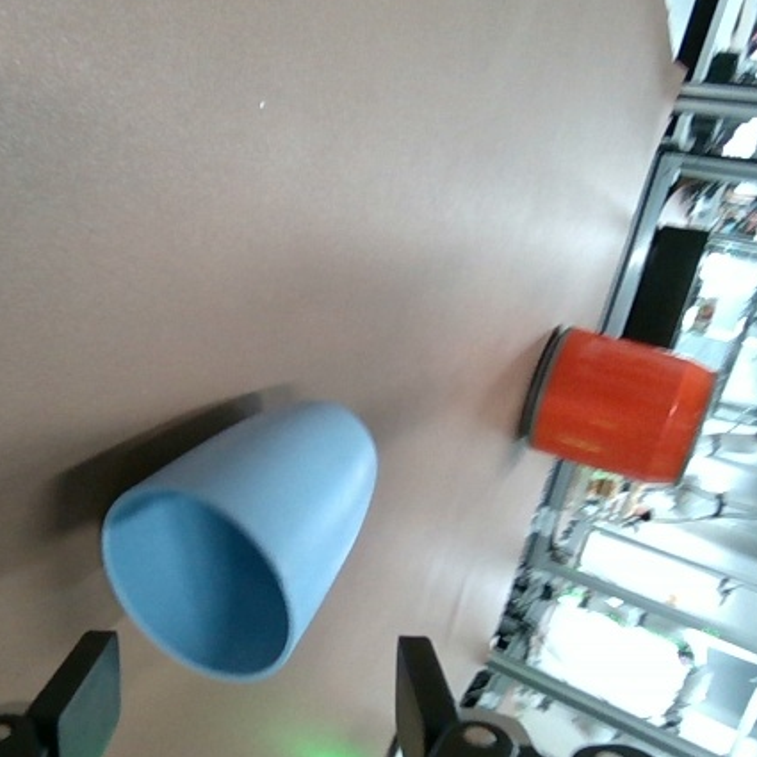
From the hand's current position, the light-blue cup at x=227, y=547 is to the left.
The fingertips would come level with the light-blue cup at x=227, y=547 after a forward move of 3.9 inches.
